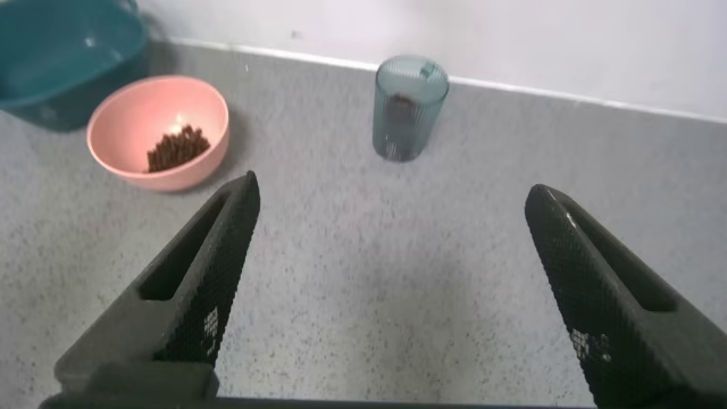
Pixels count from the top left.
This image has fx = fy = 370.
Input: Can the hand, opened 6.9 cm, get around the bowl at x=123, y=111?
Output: No
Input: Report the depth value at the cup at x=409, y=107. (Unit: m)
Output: About 0.40 m
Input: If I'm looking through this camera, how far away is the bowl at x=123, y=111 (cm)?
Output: About 43 cm
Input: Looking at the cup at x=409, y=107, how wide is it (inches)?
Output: About 3 in
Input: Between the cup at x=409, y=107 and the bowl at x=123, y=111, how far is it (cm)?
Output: About 33 cm
